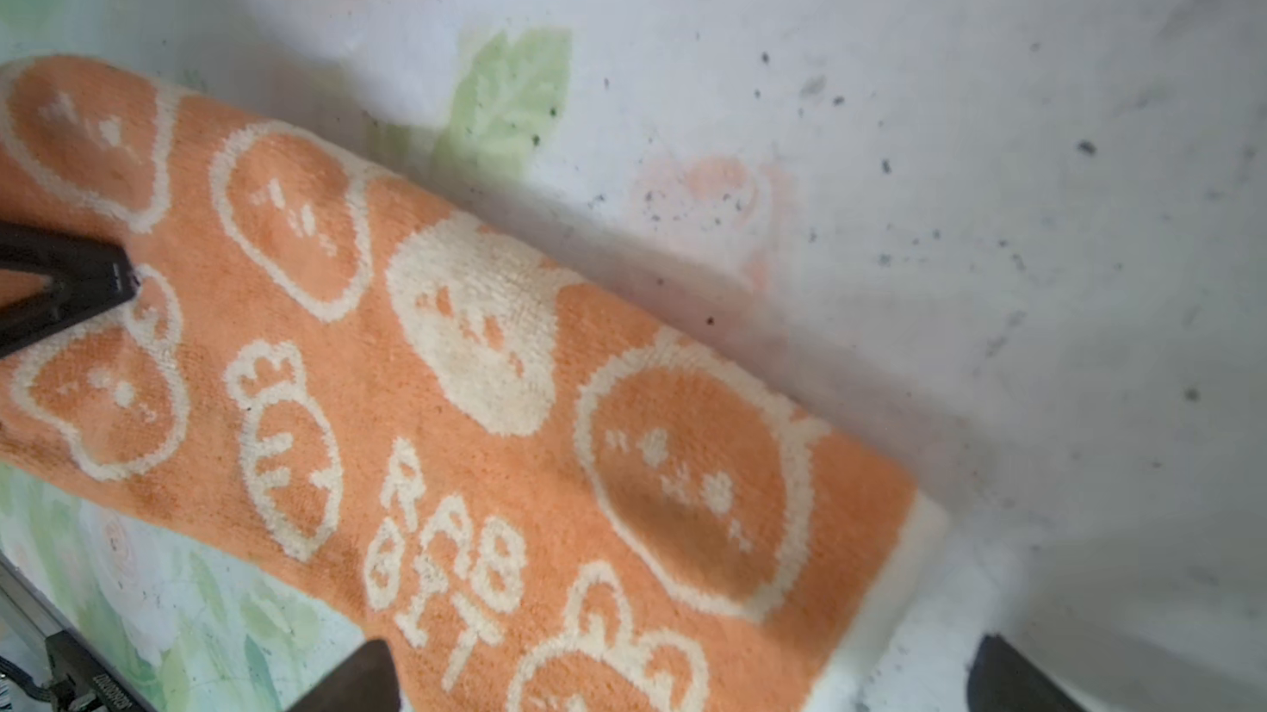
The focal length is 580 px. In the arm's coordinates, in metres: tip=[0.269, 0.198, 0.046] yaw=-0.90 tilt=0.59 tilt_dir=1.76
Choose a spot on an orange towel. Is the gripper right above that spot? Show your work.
Orange towel: pixel (625, 556)
Going straight down, the gripper lands at: (730, 601)
Error right in the image ≈ -0.024 m
Error up in the image ≈ 0.002 m
Image right, in the arm's axes = (cos(yaw), sin(yaw)) = (cos(-0.90), sin(-0.90)) = (0.622, -0.783)
Image up, in the arm's axes = (-sin(yaw), cos(yaw)) = (0.783, 0.622)
Move = error right * image right + error up * image up = -0.024 * (0.622, -0.783) + 0.002 * (0.783, 0.622) = (-0.013, 0.020) m
Target = tip + move = (0.269, 0.198) + (-0.013, 0.020) = (0.256, 0.218) m
Distance to move = sqrt((-0.013)^2 + 0.020^2) = 0.024 m
Lined up (within 0.02 m)? 0.024 >= 0.02, so no
